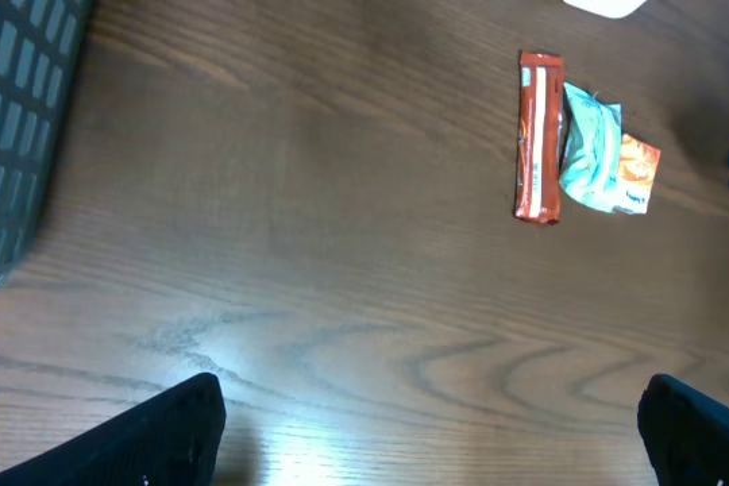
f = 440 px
Straight-line distance, gripper fingertips to the pale green packet at [591, 157] in cm? Roughly is fine. Number only. 41
How far ahead of the fingertips is the orange snack packet at [537, 191], measured along the gripper's pointing direction in cm? Roughly is fine. Number only. 35
In which lateral direction, left or right, does the orange snack packet at [537, 191] sit relative to the gripper? right
